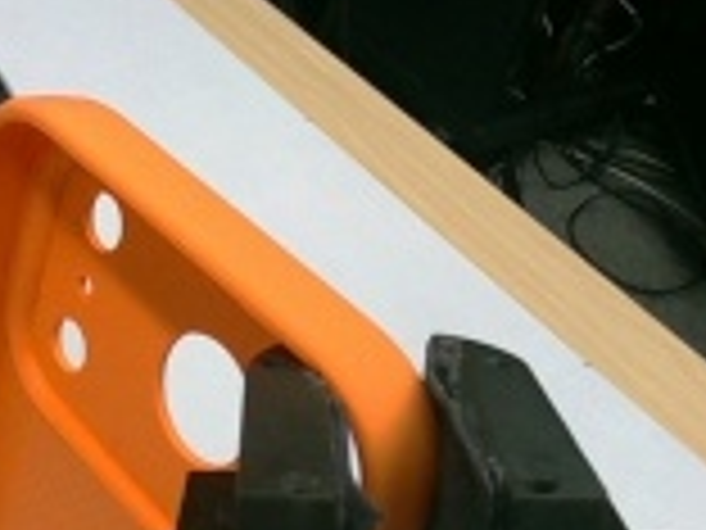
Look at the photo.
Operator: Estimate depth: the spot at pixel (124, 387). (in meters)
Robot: roughly 0.120 meters
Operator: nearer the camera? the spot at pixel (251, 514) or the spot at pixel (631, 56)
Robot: the spot at pixel (251, 514)
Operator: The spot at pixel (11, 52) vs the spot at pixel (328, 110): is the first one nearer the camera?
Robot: yes
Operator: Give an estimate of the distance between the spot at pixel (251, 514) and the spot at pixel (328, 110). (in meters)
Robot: roughly 0.532 meters
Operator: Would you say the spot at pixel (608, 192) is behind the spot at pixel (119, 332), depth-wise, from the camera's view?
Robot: yes
